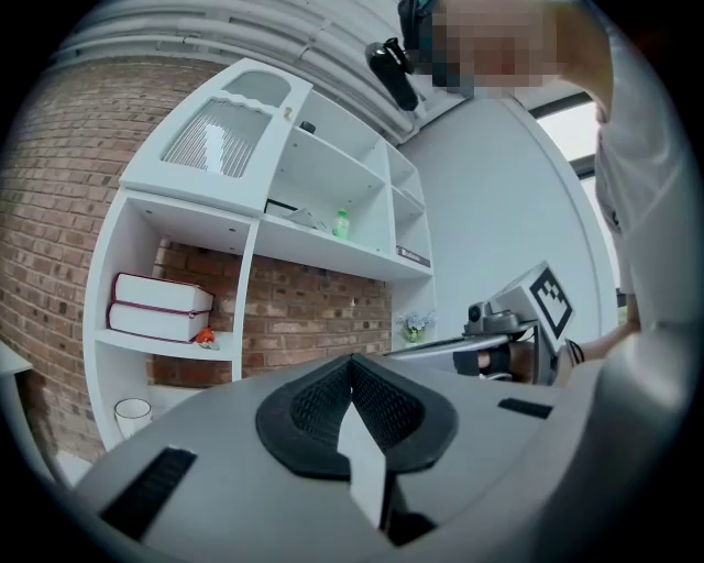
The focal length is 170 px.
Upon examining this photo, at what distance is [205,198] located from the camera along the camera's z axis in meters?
0.220

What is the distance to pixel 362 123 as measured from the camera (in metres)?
0.594

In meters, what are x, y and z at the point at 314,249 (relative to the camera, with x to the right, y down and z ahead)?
(-0.096, -0.070, 0.447)

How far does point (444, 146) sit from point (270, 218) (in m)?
1.483

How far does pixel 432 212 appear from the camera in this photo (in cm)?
106.6

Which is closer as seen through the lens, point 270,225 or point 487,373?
point 487,373

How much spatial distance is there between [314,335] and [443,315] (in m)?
0.757

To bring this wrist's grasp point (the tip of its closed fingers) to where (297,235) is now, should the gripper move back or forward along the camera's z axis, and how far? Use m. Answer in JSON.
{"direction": "forward", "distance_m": 0.259}

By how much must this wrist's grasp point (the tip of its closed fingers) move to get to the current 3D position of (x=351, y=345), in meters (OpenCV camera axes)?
(0.004, 0.279, 0.623)

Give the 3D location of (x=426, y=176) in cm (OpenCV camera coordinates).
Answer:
(61.8, -78.5, 114.5)

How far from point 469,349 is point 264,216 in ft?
1.193

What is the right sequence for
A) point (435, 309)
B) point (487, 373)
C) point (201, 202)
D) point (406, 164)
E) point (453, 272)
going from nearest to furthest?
point (487, 373), point (201, 202), point (435, 309), point (406, 164), point (453, 272)

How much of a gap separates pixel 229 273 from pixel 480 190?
53.52 inches

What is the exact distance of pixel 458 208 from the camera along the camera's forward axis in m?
0.920

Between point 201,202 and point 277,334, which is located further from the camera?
point 277,334

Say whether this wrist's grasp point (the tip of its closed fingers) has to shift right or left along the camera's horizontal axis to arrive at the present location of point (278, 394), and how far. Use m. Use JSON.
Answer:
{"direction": "left", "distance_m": 0.037}

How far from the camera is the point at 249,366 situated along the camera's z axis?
0.469 m

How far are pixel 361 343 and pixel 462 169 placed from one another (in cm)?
129.7

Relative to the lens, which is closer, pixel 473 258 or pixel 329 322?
pixel 329 322

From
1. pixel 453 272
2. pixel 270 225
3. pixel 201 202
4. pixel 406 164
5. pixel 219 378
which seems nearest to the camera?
pixel 201 202

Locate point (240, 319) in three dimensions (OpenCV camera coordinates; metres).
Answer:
(-0.181, 0.076, 0.244)

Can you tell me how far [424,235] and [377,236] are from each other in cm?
30.8

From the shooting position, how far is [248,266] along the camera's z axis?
0.874ft

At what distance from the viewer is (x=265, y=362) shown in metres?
0.505

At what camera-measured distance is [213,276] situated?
0.454 m

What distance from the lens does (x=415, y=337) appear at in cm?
61.5

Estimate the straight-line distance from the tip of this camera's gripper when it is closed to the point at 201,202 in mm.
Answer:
343
